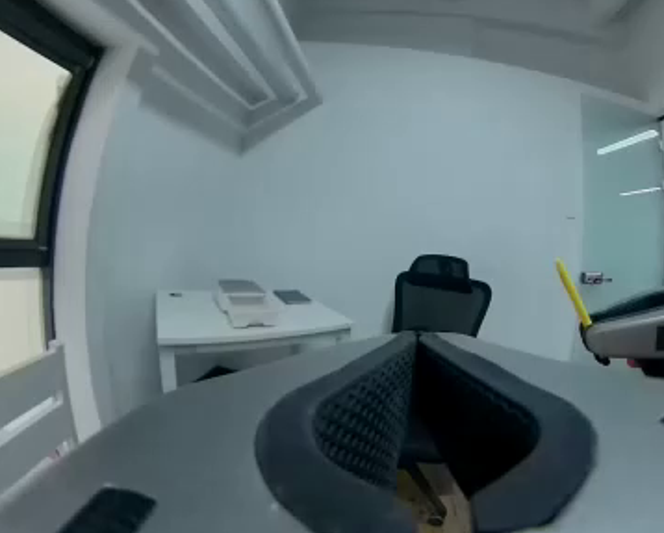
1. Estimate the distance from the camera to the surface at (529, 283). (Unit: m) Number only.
1.55
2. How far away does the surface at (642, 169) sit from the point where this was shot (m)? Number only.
1.21
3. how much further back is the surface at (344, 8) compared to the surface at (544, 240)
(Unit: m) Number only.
0.24
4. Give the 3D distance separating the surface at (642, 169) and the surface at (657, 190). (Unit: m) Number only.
0.23
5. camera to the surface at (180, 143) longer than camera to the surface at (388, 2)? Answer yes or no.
No
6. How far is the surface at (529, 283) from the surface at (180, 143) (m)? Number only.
2.22
